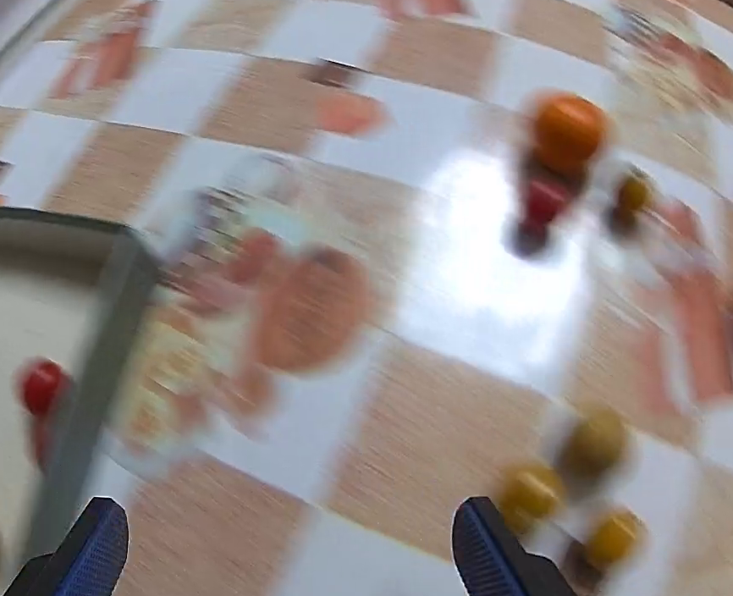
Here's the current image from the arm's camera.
Check: the tray located at (111, 334) nearer than 9 cm to camera? Return a boolean.
Answer: false
Please tell me whether the point at (279, 416) or the point at (600, 565) is farther from the camera.
Answer: the point at (279, 416)
Of the two, the point at (338, 511) and the red tomato located at (542, 199), which is closest to the camera?
Answer: the point at (338, 511)
Depth-wise, how much farther is the point at (273, 154) than the point at (705, 299)?
Answer: ~4.0 cm
is the point at (297, 295) further away than 30 cm from cam
Return a boolean.
Answer: false
distance from camera to the point at (711, 571)?
Answer: ~14.3 cm
What is the direct line distance between the red tomato located at (542, 199) and the tray located at (111, 334)?
Answer: ~16.9 cm
